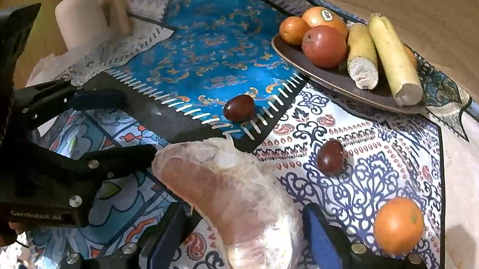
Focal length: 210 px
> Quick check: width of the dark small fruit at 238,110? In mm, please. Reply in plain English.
The dark small fruit at 238,110 is roughly 26 mm across.
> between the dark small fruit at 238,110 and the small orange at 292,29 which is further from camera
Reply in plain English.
Of the pair the dark small fruit at 238,110 and the small orange at 292,29, the one farther out is the small orange.
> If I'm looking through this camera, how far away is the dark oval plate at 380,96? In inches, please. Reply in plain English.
From the viewpoint of this photo, the dark oval plate at 380,96 is 6.9 in away.
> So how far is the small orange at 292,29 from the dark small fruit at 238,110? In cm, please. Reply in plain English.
distance from the small orange at 292,29 to the dark small fruit at 238,110 is roughly 12.9 cm
